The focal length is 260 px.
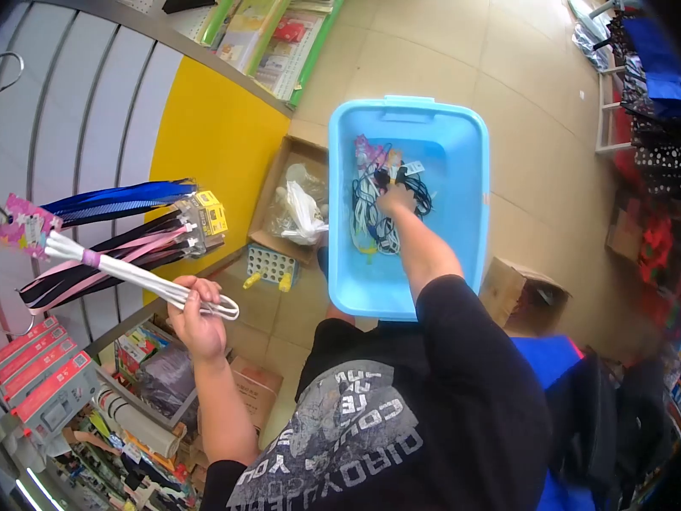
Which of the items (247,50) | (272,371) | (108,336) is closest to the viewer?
(108,336)

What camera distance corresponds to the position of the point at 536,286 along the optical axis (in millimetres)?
1072

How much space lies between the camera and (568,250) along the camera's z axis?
5.899 ft

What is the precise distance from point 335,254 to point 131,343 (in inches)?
81.27

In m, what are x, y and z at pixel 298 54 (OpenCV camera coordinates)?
(-0.177, -0.901, 0.902)

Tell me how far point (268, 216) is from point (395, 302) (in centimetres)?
90.8

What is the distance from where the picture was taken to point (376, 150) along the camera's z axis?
0.69m

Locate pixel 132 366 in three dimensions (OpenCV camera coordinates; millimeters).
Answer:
(-2255, 1223, 1969)

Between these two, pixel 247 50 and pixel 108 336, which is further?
pixel 247 50

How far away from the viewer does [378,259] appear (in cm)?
81.0

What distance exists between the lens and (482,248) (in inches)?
20.06

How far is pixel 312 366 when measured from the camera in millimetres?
704

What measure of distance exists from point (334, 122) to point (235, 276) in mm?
1219

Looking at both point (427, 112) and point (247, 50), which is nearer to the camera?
point (427, 112)

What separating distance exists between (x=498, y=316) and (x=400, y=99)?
3.290 feet

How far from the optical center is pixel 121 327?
485mm

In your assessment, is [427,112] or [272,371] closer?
[427,112]

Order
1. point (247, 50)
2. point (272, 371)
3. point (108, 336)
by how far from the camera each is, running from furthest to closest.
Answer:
point (272, 371) → point (247, 50) → point (108, 336)

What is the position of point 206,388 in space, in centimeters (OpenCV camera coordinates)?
(-19.0, 19.2, 30.4)

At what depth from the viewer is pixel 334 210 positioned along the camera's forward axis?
0.54 metres

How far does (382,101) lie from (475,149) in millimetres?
227

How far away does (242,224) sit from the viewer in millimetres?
1129

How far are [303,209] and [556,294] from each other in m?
1.32
